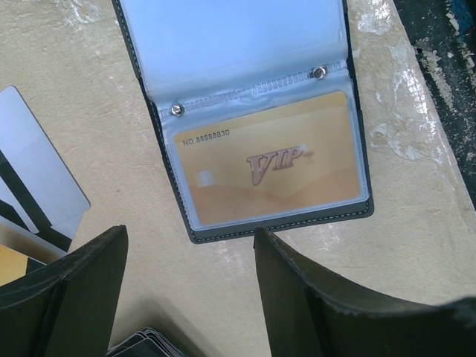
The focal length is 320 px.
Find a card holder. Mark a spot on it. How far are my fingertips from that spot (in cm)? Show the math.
Where the fingertips would meet: at (189, 233), depth ≈ 14.8 cm
Card holder: at (253, 103), depth ≈ 15.7 cm
Forward = object depth - fingertip depth = 15.7 - 14.8 = 0.9 cm
Right of the fingertips ≈ 3.1 cm
Down from the fingertips ≈ -6.2 cm
Straight-line distance = √(forward² + right² + down²) = √(0.9² + 3.1² + (-6.2)²) = 7.0 cm
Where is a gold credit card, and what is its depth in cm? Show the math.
Pixel: (268, 160)
Opposite edges: (188, 184), (353, 143)
Apparent size = √((353 - 188)² + (184 - 143)²) = 170 px
True size ≈ 8.6 cm
Distance = focal length · true size / apparent size = 320 · 8.6 / 170 = 16.2 cm
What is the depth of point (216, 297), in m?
0.213
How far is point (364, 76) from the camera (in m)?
0.151
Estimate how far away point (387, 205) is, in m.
0.170
